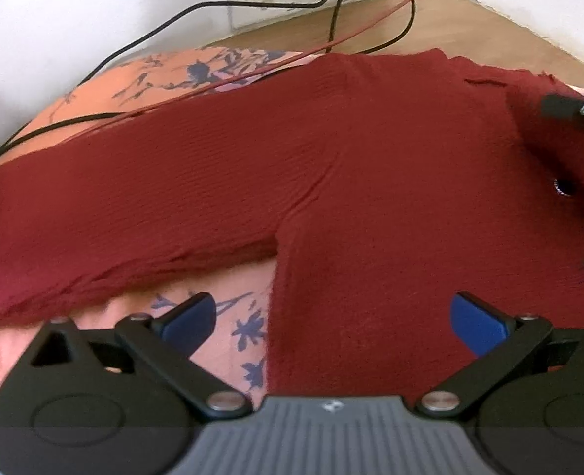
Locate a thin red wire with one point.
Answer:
(377, 20)

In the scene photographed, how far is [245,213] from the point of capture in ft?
0.693

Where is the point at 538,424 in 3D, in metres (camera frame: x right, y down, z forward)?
(0.041, 0.034, 0.047)

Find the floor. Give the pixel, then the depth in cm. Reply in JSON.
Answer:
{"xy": [452, 26], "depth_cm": 41.2}

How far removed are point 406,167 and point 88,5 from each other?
307mm

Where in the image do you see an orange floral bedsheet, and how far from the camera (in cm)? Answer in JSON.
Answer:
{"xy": [141, 75], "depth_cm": 28.5}

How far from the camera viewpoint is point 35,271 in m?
0.182

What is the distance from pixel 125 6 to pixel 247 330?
0.303 meters

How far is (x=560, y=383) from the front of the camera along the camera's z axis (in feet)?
0.180

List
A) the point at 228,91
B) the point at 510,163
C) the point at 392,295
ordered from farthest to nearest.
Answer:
1. the point at 228,91
2. the point at 510,163
3. the point at 392,295

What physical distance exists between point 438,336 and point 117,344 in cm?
14.9

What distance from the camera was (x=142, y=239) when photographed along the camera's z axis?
0.198 m

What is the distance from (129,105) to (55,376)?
0.260 metres

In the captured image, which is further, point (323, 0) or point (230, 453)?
point (323, 0)

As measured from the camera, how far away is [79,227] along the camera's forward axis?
0.199m

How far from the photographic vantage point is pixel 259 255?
20.8 cm

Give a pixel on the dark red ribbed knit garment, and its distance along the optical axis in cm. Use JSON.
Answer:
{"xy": [378, 179], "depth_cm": 22.7}

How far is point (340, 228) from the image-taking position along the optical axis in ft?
0.680

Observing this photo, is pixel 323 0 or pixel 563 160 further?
pixel 323 0

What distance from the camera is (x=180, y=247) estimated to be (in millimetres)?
197

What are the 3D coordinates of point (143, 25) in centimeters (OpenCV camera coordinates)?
(-15.2, -20.1, 29.6)
